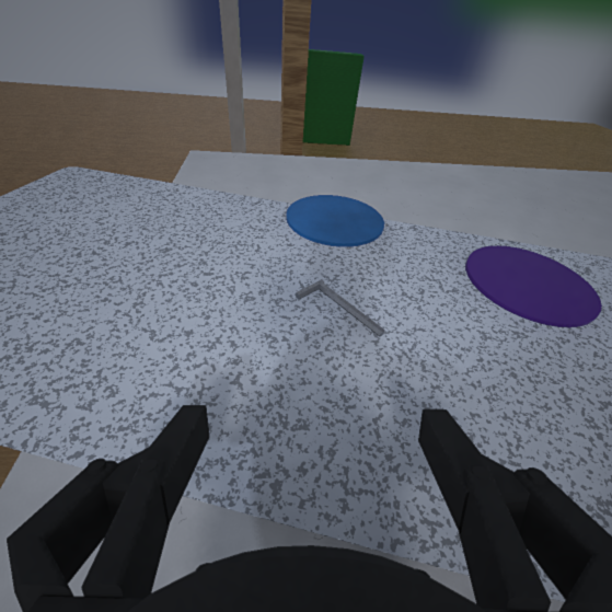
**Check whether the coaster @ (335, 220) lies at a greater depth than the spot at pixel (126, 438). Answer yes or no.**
Yes

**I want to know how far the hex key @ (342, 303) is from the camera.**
227 mm

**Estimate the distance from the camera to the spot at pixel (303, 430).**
161 mm

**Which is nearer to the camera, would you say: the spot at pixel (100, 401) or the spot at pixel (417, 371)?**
The spot at pixel (100, 401)

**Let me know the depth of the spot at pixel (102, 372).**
176 mm

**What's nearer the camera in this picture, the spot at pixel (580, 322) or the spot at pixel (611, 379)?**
The spot at pixel (611, 379)

